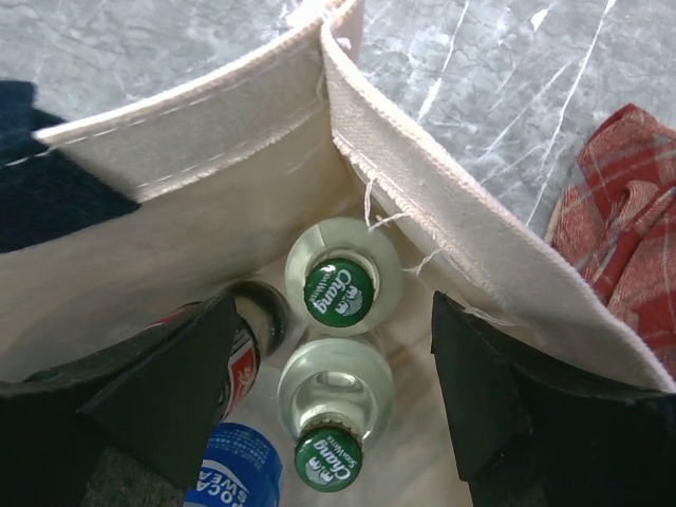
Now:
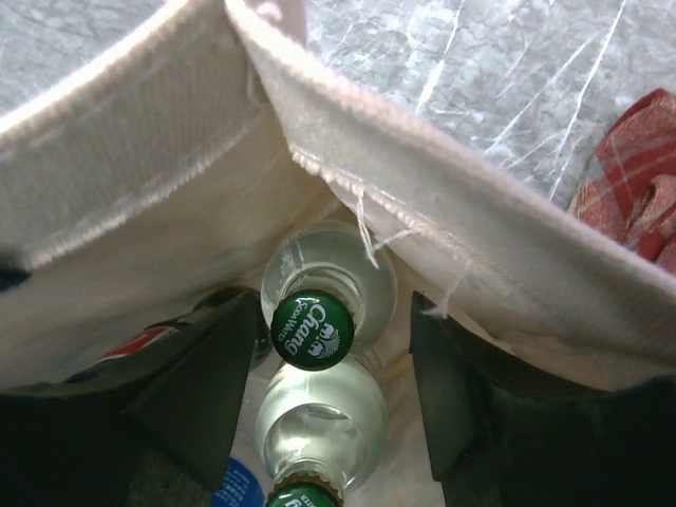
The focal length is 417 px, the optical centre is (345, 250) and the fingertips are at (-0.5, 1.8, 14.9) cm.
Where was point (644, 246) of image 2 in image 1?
[622, 243]
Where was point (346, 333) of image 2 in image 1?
[368, 294]
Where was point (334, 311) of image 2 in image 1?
[358, 275]
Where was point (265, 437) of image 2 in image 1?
[288, 400]
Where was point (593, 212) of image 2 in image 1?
[575, 213]
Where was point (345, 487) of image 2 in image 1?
[364, 438]
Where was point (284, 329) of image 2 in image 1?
[316, 290]
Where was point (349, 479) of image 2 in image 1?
[366, 431]
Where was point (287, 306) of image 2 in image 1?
[318, 272]
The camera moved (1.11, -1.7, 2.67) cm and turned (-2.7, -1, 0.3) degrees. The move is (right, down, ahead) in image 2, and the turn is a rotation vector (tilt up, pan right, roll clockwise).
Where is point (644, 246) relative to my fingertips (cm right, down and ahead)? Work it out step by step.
In image 1: (622, 243)
Lens distortion: small
Without the rotation = (622, 243) rotated by (2.7, 1, -0.3) degrees = (633, 222)
Shift in y = 222 - 246 = -24 px
Pixels from centre = 222 - 250 = -28 px
Depth = (focal length · move down - pixels from centre · move ahead) / shift = (417 · (-1.7) - (-28) · 2.67) / (-24) = (-708.9 - (-74.76)) / (-24) = -634.14 / (-24) = 26.4 cm
Right of the camera ≈ 19.2 cm
Down from the camera ≈ -0.3 cm
From the fingertips = (right, down, depth) - fingertips = (19.2, -0.3, 26.4) - (-0.5, 1.8, 14.9) = (19.7, -2.1, 11.5) cm
If I closed now, would that point be between the fingertips? no
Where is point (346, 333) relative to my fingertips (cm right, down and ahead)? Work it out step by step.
In image 1: (368, 294)
Lens distortion: small
Without the rotation = (368, 294) rotated by (2.7, 1, -0.3) degrees = (375, 274)
Shift in y = 274 - 333 = -59 px
Pixels from centre = 274 - 250 = 24 px
Depth = (focal length · move down - pixels from centre · move ahead) / shift = (417 · (-1.7) - 24 · 2.67) / (-59) = (-708.9 - 64.08) / (-59) = -772.98 / (-59) = 13.1 cm
Right of the camera = (x - centre x) · depth / focal length = (346 - 345) · 13.1 / 417 = 0.0 cm
Down from the camera = (y - centre y) · depth / focal length = (333 - 250) · 13.1 / 417 = 2.6 cm
From the fingertips = (right, down, depth) - fingertips = (0.0, 2.6, 13.1) - (-0.5, 1.8, 14.9) = (0.5, 0.8, -1.8) cm
If I closed now, would that point be between the fingertips? yes
